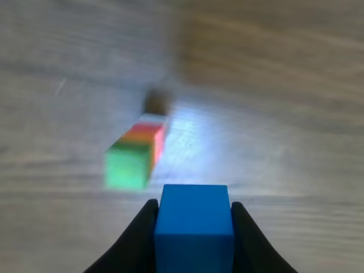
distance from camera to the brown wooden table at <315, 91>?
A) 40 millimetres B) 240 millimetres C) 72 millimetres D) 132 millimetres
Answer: B
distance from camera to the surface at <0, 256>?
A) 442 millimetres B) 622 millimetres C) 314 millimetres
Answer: C
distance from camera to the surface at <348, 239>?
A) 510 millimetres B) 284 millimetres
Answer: B
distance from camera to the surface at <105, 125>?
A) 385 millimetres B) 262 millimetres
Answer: B
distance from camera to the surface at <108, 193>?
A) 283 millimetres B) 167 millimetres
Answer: A
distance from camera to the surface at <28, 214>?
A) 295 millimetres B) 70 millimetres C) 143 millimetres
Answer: A
